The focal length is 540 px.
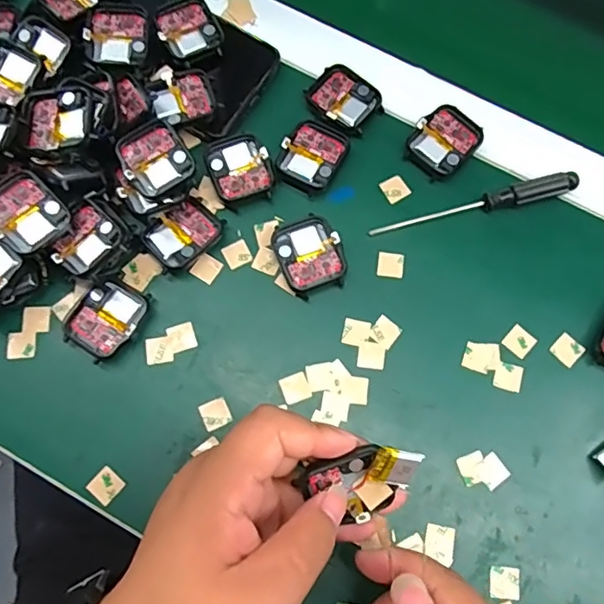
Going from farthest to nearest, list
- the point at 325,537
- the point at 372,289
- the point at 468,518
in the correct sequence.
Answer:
the point at 372,289 > the point at 468,518 > the point at 325,537

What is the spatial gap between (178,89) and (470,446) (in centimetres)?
27.7

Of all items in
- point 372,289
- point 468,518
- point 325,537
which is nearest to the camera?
point 325,537

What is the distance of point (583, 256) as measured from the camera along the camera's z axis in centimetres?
32.8

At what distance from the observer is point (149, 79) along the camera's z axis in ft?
1.119

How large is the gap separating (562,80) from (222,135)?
2.232ft

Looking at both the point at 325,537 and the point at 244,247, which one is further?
the point at 244,247

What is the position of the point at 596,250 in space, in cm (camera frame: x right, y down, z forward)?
(17.9, -3.2, 32.8)

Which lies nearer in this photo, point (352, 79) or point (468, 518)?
point (468, 518)

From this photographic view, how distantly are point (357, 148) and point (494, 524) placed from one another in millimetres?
237

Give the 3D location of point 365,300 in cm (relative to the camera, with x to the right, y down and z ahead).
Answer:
(3.8, -0.1, 32.4)

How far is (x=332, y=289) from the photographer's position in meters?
0.325

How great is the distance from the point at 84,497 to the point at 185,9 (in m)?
0.306

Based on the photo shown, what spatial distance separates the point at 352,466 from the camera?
25.0 cm

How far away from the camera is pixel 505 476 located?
29.7 cm

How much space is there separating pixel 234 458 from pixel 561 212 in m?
0.250

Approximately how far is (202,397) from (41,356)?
98 mm

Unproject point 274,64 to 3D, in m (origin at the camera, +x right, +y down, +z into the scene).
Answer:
(-0.018, -0.156, 0.355)

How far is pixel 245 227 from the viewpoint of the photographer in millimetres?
336

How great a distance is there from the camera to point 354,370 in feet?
1.025

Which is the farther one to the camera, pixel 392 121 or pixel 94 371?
pixel 392 121

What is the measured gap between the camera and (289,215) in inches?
13.20

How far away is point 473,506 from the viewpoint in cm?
29.3
